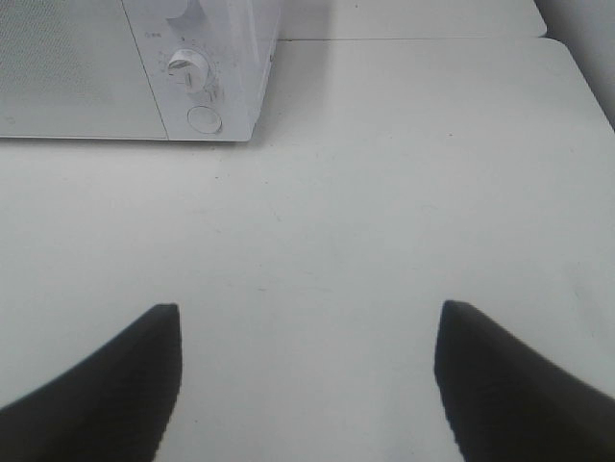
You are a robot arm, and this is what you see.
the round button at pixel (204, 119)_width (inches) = 1.4
